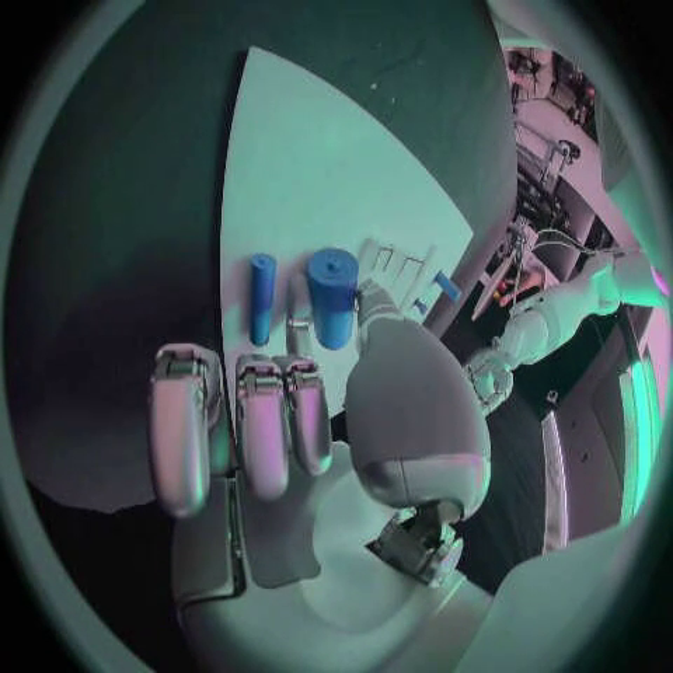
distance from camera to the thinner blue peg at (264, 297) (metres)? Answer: Maybe 0.101 metres.
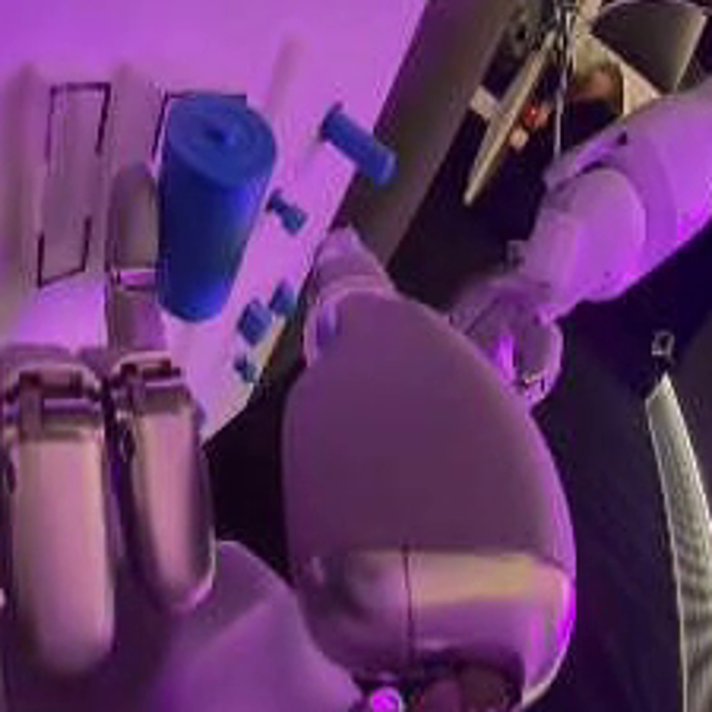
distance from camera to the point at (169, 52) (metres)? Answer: Maybe 0.113 metres.
